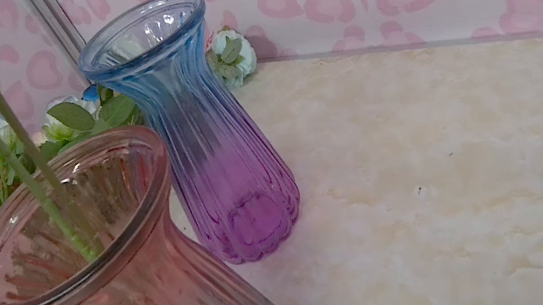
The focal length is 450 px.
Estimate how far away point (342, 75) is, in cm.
59.1
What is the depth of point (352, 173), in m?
0.459
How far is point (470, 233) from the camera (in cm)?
36.3
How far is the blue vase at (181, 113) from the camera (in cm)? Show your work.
Physical span ~ 23.5 cm
Endpoints: (129, 9), (256, 260)
Span in the image = sqrt((256 - 129)**2 + (260 - 9)**2) = 281 px
Depth = focal length * physical span / span in the image = 450 * 23.5 / 281 = 37.6 cm
